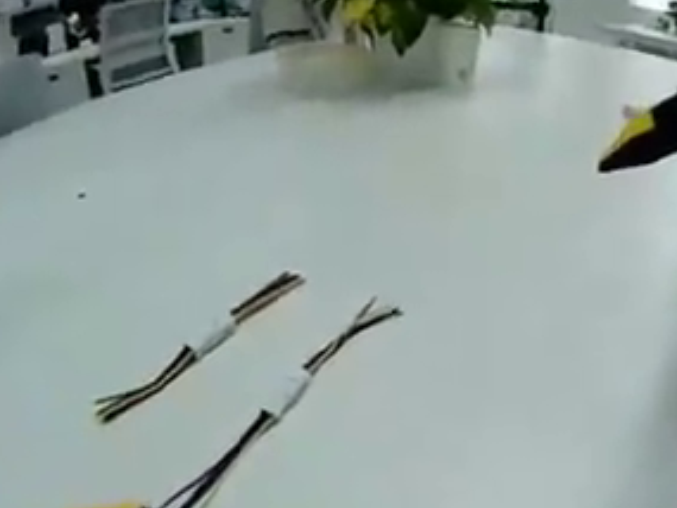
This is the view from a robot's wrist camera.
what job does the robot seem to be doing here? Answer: It looks like it's handling or sorting small wire harnesses on a tabletop.
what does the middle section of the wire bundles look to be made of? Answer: white plastic, probably
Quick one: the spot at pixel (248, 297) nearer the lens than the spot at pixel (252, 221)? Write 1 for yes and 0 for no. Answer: 1
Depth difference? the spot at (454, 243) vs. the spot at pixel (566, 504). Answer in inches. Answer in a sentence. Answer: The depth of the spot at (454, 243) minus the depth of the spot at pixel (566, 504) comes out to 7.4 inches.
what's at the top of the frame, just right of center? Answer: It's a leafy potted plant.
